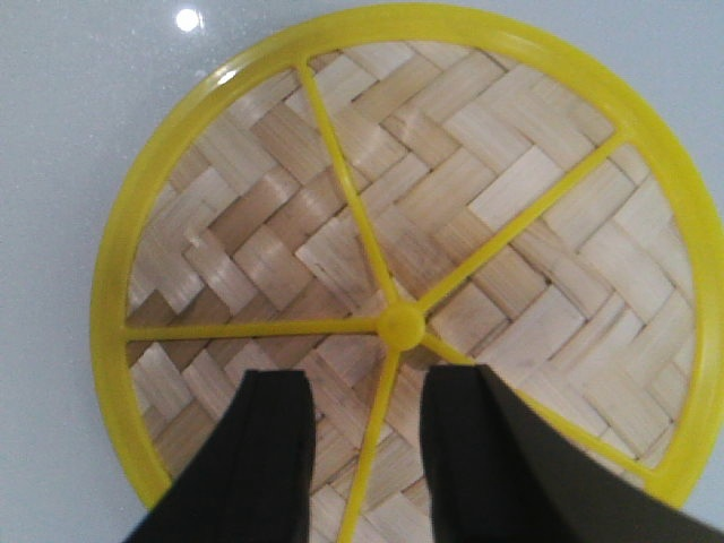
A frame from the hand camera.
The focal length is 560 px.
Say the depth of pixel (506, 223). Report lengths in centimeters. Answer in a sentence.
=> From the viewpoint of this photo, pixel (506, 223) is 17.4cm away.
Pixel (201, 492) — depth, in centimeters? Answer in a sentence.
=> The distance from the camera to pixel (201, 492) is 7.8cm.
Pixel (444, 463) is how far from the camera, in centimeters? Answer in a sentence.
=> The distance between the camera and pixel (444, 463) comes out to 9.1cm.
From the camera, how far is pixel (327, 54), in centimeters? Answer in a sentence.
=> Seen from the camera, pixel (327, 54) lies at a depth of 19.2cm.
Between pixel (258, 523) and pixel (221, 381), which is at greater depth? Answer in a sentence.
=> Between pixel (221, 381) and pixel (258, 523), the one that lies farther from the camera is pixel (221, 381).
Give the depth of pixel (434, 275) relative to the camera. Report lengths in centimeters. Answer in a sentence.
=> The camera sees pixel (434, 275) at a depth of 17.0cm.
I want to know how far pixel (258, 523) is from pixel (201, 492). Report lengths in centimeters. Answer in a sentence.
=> In the real scene, pixel (258, 523) and pixel (201, 492) are separated by 1.1cm, point to point.
